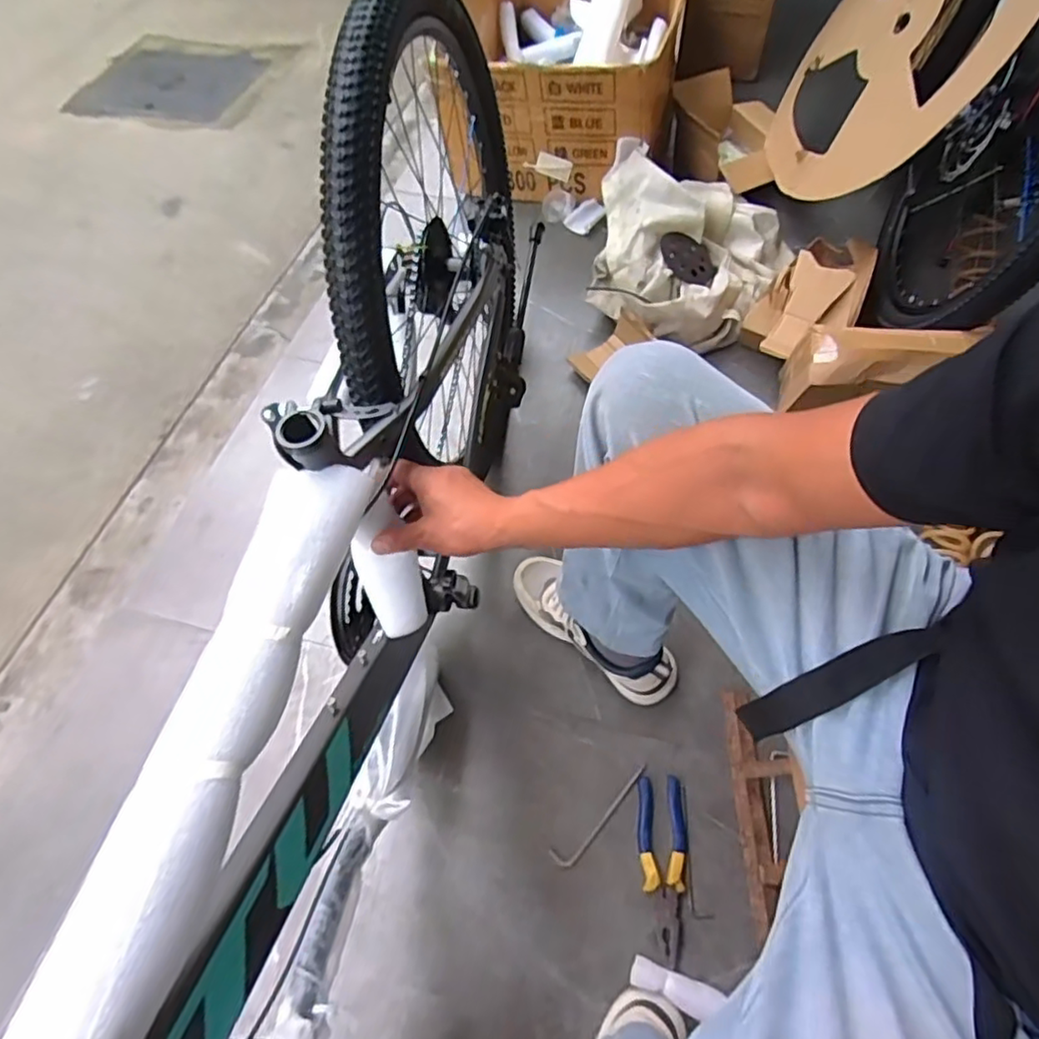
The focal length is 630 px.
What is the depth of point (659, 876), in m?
0.764
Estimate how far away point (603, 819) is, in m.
0.808
